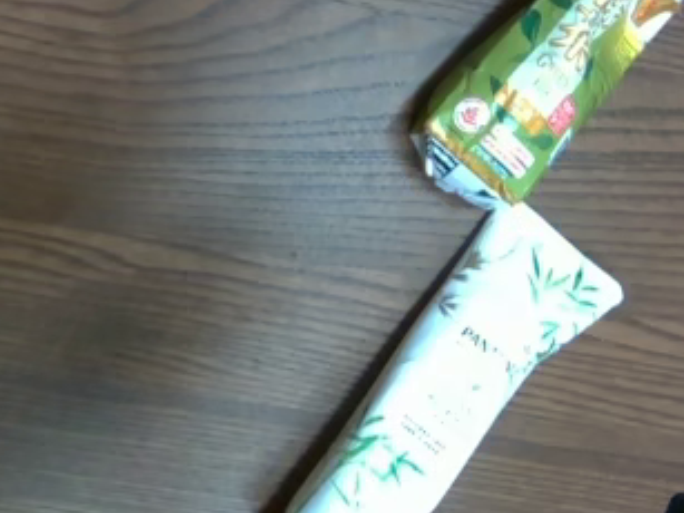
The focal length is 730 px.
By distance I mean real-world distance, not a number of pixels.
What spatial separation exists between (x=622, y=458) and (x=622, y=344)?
62 millimetres

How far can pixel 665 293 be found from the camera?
15.18 inches

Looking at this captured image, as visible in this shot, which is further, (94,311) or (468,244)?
(468,244)

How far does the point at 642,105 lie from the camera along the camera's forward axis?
37.1 cm

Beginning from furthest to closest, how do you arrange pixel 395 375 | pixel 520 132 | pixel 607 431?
pixel 607 431 > pixel 395 375 > pixel 520 132

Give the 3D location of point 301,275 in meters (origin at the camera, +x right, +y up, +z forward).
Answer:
(-0.020, -0.009, 0.349)

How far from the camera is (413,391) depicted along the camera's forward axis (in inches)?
13.26

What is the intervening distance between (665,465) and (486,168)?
20.0 centimetres

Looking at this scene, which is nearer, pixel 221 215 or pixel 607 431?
pixel 221 215

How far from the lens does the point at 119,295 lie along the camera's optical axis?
1.093 ft

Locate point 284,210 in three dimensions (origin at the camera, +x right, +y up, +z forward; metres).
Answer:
(-0.028, 0.021, 0.343)

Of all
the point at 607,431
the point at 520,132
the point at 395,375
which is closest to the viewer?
the point at 520,132

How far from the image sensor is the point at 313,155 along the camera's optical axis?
343 millimetres

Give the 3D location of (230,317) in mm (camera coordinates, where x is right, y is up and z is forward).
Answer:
(-54, -30, 344)

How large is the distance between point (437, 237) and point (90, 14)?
19.2 centimetres

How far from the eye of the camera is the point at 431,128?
12.57 inches

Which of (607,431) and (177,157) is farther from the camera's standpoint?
(607,431)

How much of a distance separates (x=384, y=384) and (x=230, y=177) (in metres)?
0.121

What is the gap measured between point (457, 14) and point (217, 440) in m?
0.233

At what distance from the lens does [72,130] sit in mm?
320

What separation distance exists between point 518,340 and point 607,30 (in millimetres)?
140

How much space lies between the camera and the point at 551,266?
1.158 ft

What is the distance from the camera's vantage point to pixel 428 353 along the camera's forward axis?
1.116 feet
